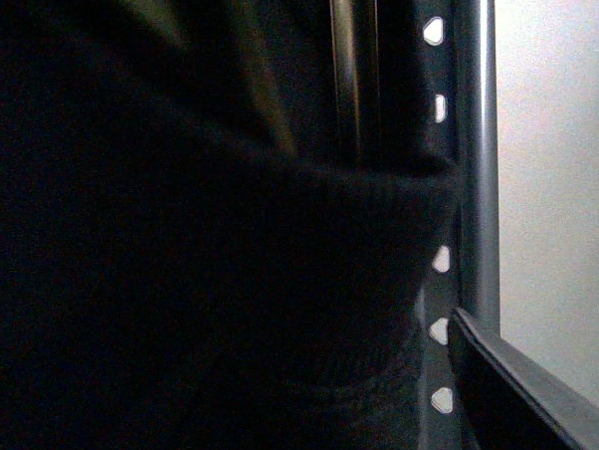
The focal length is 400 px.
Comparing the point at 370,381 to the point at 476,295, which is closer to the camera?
the point at 370,381

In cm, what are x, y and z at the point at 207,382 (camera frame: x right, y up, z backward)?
(-1.8, -3.0, -7.6)

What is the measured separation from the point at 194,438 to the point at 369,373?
3.4 cm

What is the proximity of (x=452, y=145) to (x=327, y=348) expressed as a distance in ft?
0.829

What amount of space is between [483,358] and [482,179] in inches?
8.33

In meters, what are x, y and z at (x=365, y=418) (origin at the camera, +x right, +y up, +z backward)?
(0.011, -0.031, -0.063)

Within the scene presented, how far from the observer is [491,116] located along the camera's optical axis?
0.266 meters

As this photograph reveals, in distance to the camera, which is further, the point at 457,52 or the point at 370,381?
the point at 457,52

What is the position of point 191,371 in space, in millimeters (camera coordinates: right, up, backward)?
(-21, -29, -77)

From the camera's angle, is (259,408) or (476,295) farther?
(476,295)

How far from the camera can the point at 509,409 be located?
7.4 cm

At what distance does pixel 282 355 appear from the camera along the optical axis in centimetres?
6.6

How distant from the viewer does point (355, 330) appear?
6.4cm

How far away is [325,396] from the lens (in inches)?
2.47

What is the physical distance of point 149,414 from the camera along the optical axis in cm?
6.8

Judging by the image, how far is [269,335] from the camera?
0.217ft

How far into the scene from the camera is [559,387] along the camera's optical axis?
68 millimetres

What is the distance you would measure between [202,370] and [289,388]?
0.070ft

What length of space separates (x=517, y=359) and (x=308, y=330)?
0.045 metres

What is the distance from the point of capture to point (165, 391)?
2.88 inches

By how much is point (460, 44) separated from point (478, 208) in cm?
11.4
